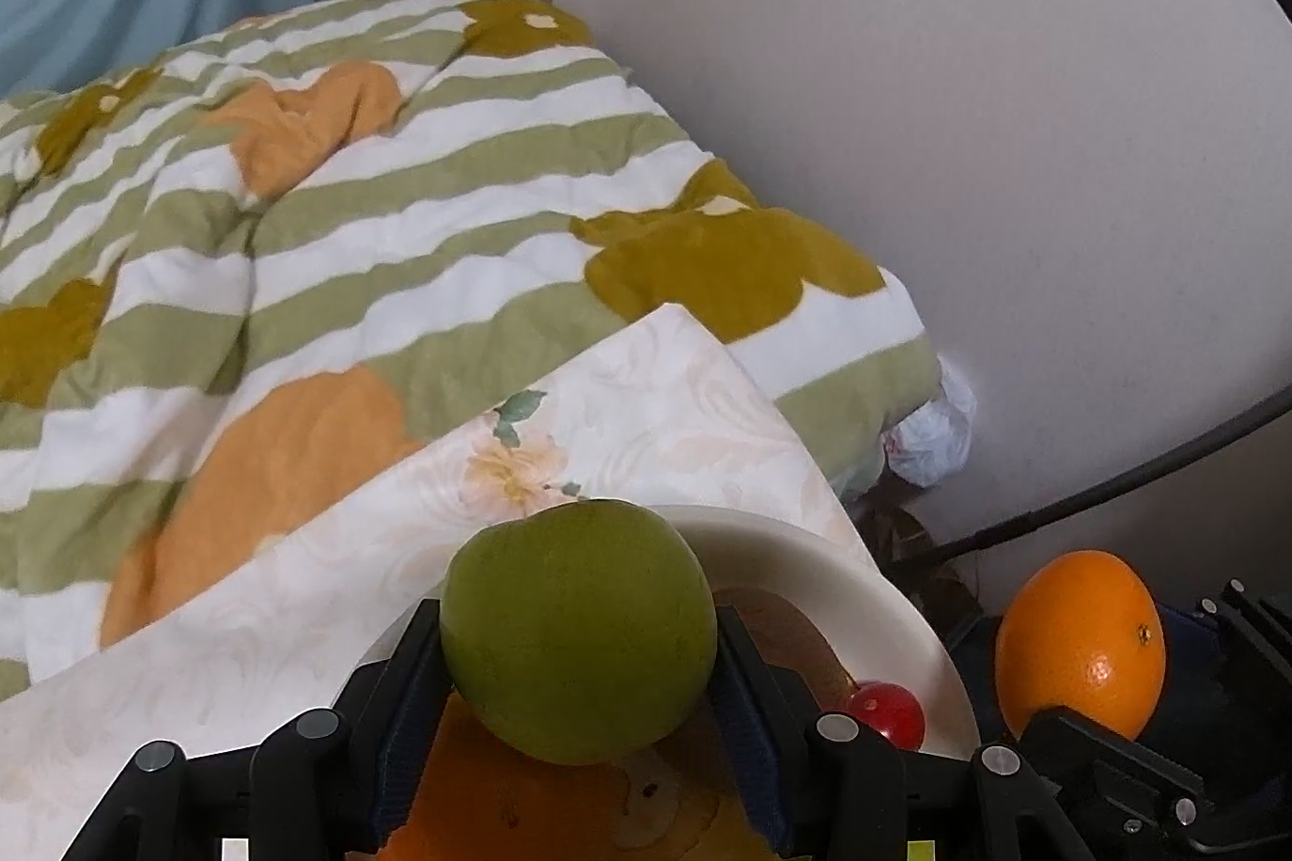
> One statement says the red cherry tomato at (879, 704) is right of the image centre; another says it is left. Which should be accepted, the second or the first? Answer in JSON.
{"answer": "the first"}
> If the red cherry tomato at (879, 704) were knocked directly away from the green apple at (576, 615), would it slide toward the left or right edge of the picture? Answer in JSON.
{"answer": "right"}
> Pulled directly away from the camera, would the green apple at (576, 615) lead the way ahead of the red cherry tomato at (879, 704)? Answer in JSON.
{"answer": "no"}
